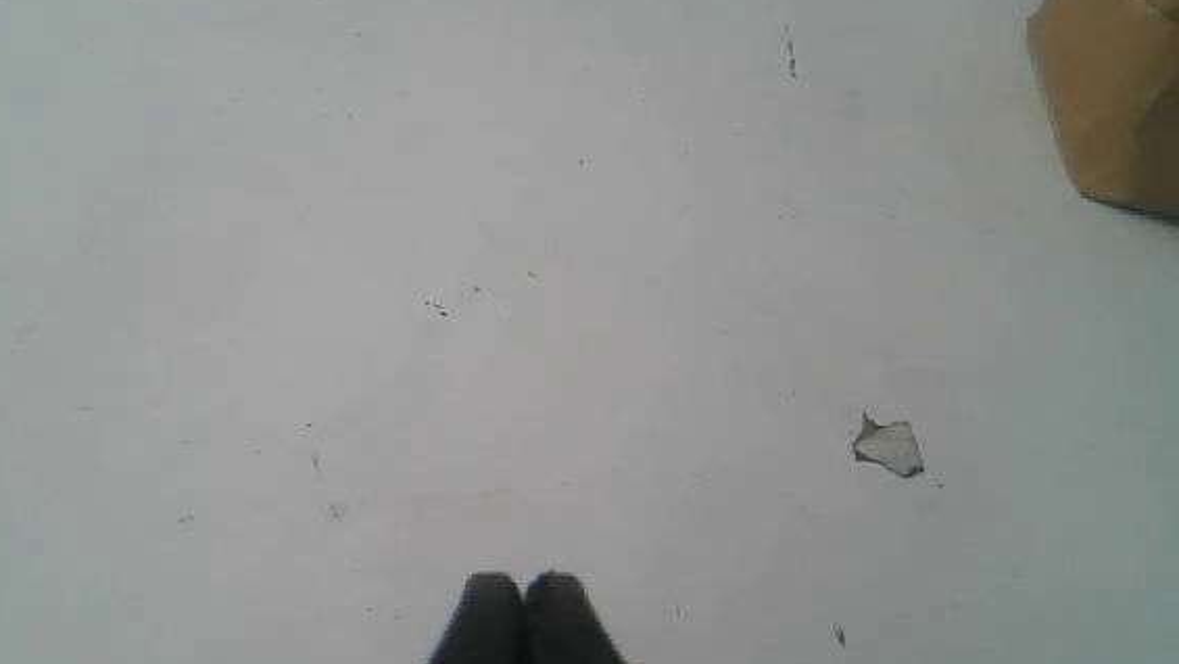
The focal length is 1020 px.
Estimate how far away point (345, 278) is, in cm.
31.2
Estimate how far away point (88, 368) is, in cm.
27.4
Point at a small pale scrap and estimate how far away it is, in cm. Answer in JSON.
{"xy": [879, 443], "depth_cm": 29.8}
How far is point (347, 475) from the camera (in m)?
0.263
